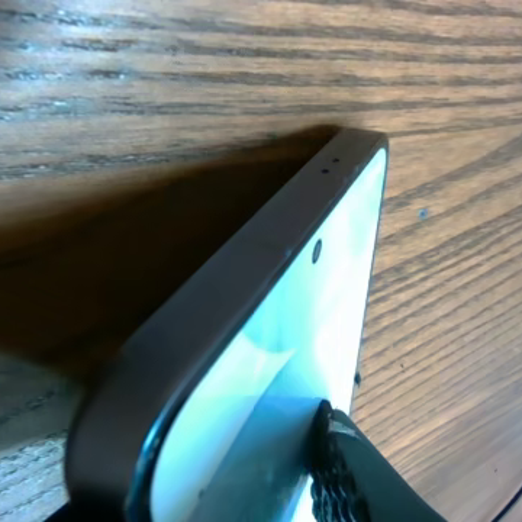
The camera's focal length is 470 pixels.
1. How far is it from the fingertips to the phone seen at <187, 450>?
1.7 in
